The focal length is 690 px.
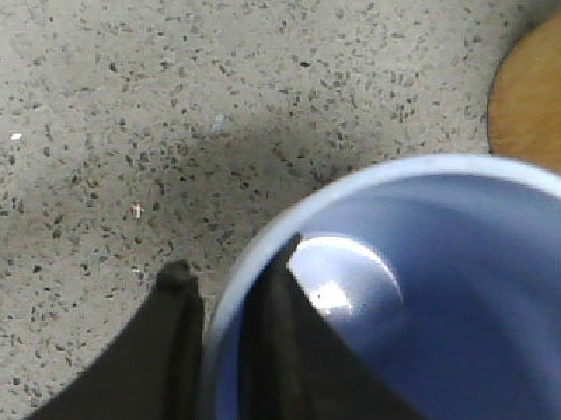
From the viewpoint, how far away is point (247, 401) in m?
0.102

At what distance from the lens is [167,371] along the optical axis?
0.081 metres

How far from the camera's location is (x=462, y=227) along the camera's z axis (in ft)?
0.483

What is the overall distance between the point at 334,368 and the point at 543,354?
73 mm

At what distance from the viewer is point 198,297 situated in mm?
109

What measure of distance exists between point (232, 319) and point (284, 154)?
11.9 cm

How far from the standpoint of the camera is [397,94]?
22.4 centimetres

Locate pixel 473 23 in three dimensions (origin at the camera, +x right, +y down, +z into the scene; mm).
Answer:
(64, -62, 229)

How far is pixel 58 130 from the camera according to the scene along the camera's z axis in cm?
20.8

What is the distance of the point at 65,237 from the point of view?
207 mm

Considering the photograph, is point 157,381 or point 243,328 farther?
point 243,328

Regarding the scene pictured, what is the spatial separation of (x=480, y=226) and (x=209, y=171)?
0.097 m

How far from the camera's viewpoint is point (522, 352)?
0.147 metres

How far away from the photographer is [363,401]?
0.078m

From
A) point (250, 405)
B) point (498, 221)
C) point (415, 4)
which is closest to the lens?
point (250, 405)

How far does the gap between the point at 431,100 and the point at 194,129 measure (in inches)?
3.05

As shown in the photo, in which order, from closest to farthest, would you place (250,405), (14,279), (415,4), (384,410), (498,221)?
(384,410) < (250,405) < (498,221) < (14,279) < (415,4)

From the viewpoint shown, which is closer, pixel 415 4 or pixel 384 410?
pixel 384 410

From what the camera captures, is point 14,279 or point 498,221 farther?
point 14,279

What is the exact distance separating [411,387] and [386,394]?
102 mm

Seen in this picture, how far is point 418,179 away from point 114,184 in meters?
0.112

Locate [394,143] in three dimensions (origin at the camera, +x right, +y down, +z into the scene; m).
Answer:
(0.037, -0.021, 0.222)

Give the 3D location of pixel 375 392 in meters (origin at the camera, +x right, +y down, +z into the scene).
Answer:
(0.011, 0.020, 0.080)
